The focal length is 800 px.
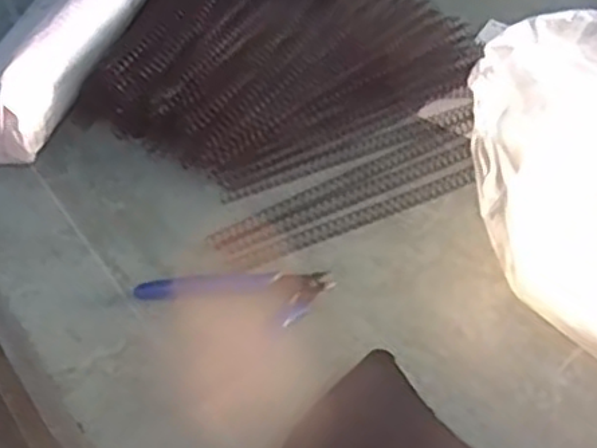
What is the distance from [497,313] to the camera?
528 mm

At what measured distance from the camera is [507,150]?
1.747 feet

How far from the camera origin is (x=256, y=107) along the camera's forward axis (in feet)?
1.954

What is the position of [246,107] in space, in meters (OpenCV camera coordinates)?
(-0.041, -0.086, 0.592)

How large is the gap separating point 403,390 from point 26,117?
30.1 cm

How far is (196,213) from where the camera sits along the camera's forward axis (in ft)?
1.781

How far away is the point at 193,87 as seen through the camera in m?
0.586

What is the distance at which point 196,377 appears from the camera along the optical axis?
18.18 inches

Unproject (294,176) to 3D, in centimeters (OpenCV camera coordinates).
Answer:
(-0.5, -3.4, 58.0)

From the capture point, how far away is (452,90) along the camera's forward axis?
65.1 centimetres

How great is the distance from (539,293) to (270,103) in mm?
233

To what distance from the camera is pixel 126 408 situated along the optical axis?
44.7cm

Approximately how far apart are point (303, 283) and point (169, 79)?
0.623 ft

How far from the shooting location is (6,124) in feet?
1.690

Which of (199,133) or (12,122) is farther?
(199,133)

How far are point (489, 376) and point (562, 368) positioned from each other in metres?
0.046

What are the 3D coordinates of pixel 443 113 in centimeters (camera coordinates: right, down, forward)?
(10.8, -8.5, 63.2)

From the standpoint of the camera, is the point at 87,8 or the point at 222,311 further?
the point at 87,8

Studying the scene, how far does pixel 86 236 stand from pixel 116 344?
0.298 ft

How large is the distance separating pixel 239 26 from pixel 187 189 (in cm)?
14.7

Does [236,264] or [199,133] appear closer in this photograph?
[236,264]
